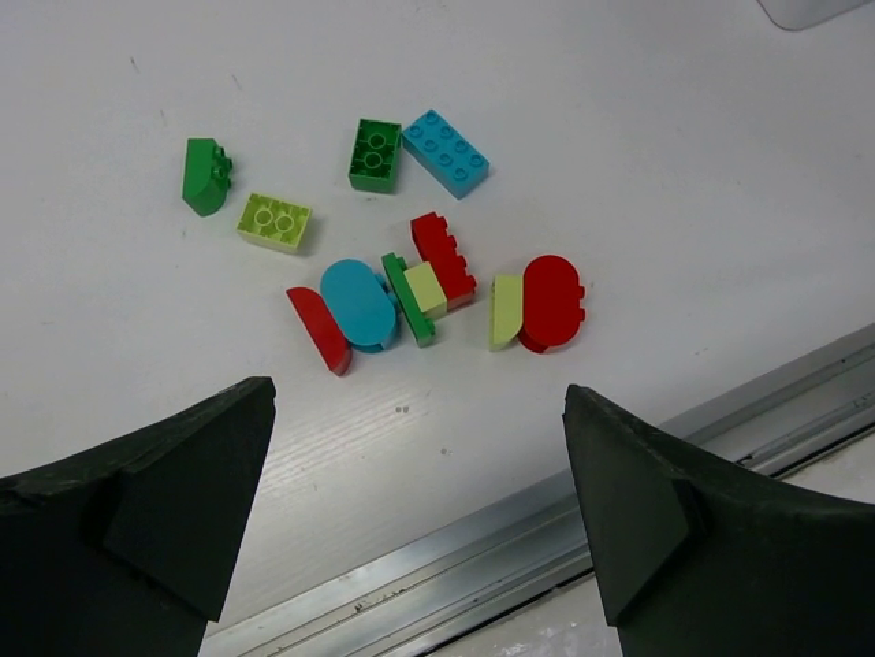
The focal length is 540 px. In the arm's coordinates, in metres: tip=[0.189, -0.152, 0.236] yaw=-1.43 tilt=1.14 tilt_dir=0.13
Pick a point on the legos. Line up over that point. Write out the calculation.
Legos: pixel (445, 259)
Where the gripper would land: (420, 440)
Offset right in the picture ≈ 0.014 m
Offset up in the picture ≈ 0.120 m
Picture right, in the arm's axes = (cos(yaw), sin(yaw)) = (cos(-1.43), sin(-1.43)) = (0.140, -0.990)
Picture up, in the arm's axes = (-sin(yaw), cos(yaw)) = (0.990, 0.140)
Move = offset right * picture right + offset up * picture up = 0.014 * (0.140, -0.990) + 0.120 * (0.990, 0.140) = (0.121, 0.003) m
Goal = tip + move = (0.189, -0.152) + (0.121, 0.003) = (0.310, -0.149) m
Distance to move = sqrt(0.121^2 + 0.003^2) = 0.121 m
Lined up before moving (within 0.02 m)? 0.121 >= 0.02, so no
